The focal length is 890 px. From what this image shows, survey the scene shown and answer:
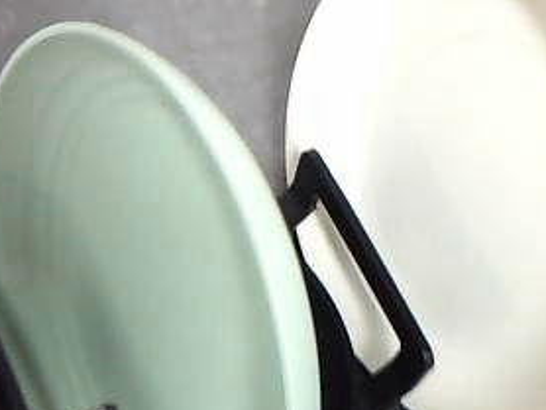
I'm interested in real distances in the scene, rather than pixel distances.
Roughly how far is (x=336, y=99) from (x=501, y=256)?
10.4cm

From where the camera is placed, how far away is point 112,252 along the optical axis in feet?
1.104

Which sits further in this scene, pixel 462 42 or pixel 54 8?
pixel 54 8

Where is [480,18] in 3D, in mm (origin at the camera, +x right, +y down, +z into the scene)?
(76, -69, 326)

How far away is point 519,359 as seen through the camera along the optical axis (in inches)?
12.77

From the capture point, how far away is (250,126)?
475 mm

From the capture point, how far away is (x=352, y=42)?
368 mm

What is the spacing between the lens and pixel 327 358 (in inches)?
15.46

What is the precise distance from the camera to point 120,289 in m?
0.337

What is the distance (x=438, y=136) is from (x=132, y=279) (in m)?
0.129

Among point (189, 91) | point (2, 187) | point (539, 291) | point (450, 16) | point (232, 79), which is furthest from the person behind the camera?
point (232, 79)

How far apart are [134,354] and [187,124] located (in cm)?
10.9

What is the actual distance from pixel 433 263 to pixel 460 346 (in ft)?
0.118

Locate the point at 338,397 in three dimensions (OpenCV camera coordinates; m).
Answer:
(0.028, 0.083, 0.379)

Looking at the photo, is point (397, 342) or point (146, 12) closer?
point (397, 342)

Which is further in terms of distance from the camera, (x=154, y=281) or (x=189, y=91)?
(x=154, y=281)

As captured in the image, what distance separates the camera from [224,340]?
0.287m

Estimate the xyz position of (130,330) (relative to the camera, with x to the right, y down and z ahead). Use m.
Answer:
(-0.051, 0.046, 0.337)

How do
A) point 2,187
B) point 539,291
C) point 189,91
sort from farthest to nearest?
point 2,187 → point 539,291 → point 189,91

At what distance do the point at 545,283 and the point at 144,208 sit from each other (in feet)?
0.468

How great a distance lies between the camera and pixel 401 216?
1.227ft

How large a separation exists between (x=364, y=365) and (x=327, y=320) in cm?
2.7

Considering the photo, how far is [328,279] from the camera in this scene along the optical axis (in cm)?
41.6
